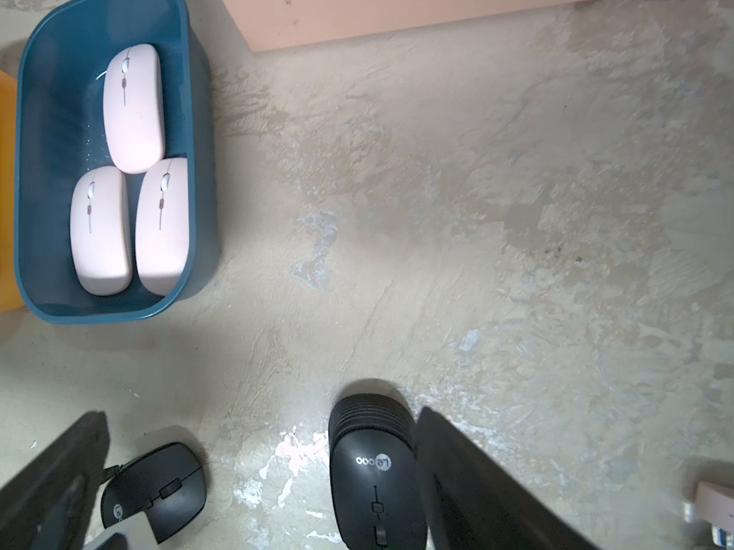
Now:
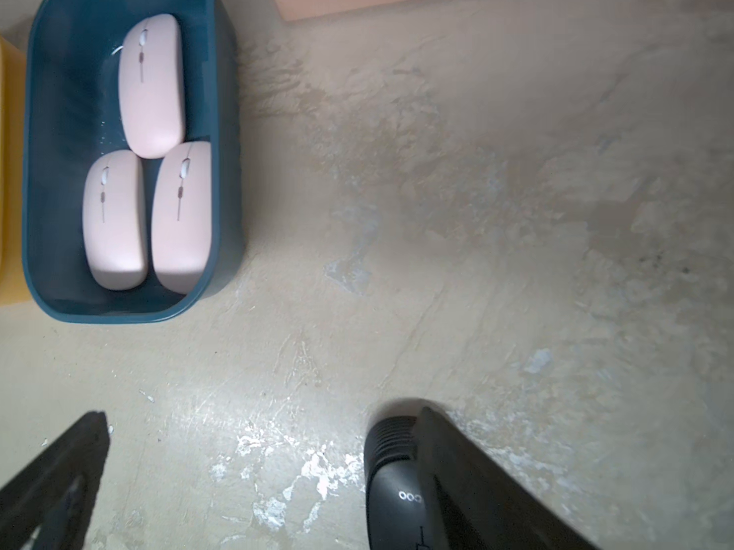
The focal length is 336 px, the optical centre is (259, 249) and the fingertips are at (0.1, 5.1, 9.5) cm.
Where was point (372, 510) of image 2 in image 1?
[334, 478]
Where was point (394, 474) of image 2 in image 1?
[351, 443]
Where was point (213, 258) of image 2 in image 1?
[190, 261]
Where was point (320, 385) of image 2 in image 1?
[290, 372]
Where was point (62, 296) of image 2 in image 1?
[52, 300]
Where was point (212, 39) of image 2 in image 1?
[187, 67]
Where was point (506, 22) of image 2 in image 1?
[435, 56]
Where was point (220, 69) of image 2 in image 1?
[195, 94]
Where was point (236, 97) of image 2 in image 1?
[210, 118]
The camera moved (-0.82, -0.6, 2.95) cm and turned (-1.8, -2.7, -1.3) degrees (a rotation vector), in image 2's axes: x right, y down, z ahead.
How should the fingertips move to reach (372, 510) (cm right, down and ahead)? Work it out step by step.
Same point in image 1: (334, 478)
Lens distortion: small
Without the rotation = (334, 478) rotated by (1.8, 2.7, 1.3) degrees = (344, 467)
Disparity in y = 467 - 510 = -43 px
Pixels from centre = 467 - 249 = 218 px
Depth = (focal length * move down - pixels from centre * move ahead) / disparity = (336 * (-0.6) - 218 * 2.95) / (-43) = (-201.6 - 643.1) / (-43) = -844.7 / (-43) = 19.6 cm
Right of the camera ~ 6.6 cm
Down from the camera ~ 14.2 cm
Offset = (right, down, depth) - fingertips = (6.6, 14.2, 19.6) - (0.1, 5.1, 9.5) = (6.5, 9.1, 10.1) cm
Between the fingers? no
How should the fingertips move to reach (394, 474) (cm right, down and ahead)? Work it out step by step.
Same point in image 1: (351, 443)
Lens distortion: small
Without the rotation = (351, 443) rotated by (1.8, 2.7, 1.3) degrees = (362, 434)
Disparity in y = 434 - 474 = -40 px
Pixels from centre = 434 - 249 = 185 px
Depth = (focal length * move down - pixels from centre * move ahead) / disparity = (336 * (-0.6) - 185 * 2.95) / (-40) = (-201.6 - 545.75) / (-40) = -747.35 / (-40) = 18.7 cm
Right of the camera ~ 7.5 cm
Down from the camera ~ 11.7 cm
Offset = (right, down, depth) - fingertips = (7.5, 11.7, 18.7) - (0.1, 5.1, 9.5) = (7.4, 6.6, 9.2) cm
Between the fingers? no
